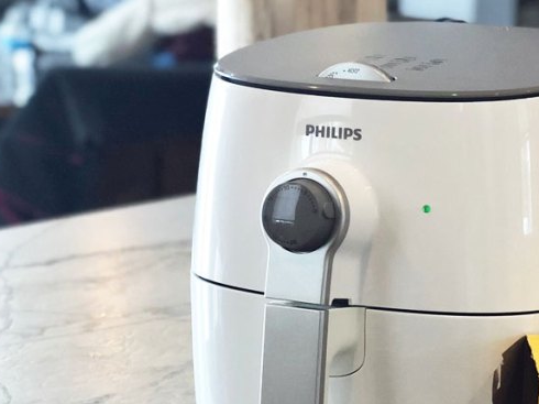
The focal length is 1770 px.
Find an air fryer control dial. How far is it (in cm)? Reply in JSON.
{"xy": [299, 216], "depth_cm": 91.1}
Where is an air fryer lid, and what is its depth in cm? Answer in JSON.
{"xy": [429, 59], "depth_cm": 99.6}
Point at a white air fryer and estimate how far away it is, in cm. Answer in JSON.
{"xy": [408, 258], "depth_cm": 93.6}
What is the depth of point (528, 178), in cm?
93.8
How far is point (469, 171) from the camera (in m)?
0.930
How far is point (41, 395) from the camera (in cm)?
119.9
